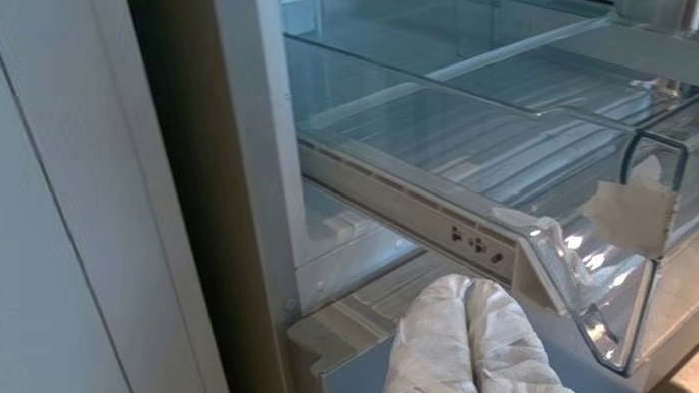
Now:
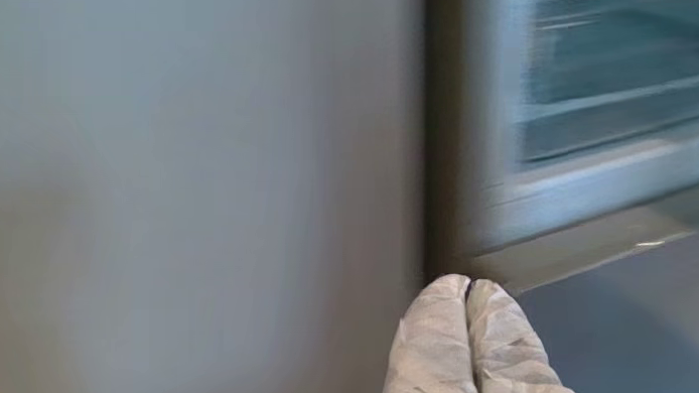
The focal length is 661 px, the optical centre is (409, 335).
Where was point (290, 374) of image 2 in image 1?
out of view
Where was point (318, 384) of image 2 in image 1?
out of view
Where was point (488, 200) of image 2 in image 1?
[289, 258]
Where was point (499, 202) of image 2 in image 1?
[301, 257]
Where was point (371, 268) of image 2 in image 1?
[163, 360]
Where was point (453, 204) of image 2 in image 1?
[248, 270]
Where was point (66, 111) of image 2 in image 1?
out of view
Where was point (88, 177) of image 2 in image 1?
out of view
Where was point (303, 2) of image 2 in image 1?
out of view
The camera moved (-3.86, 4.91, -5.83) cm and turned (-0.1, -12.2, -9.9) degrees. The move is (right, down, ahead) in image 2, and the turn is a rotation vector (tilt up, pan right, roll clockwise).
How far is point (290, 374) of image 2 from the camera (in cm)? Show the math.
Match in image 1: out of view, so can't triangulate
Depth by eye: about 54.4 cm
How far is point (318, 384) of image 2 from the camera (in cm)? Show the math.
Match in image 1: out of view, so can't triangulate
Depth by eye: about 57.1 cm
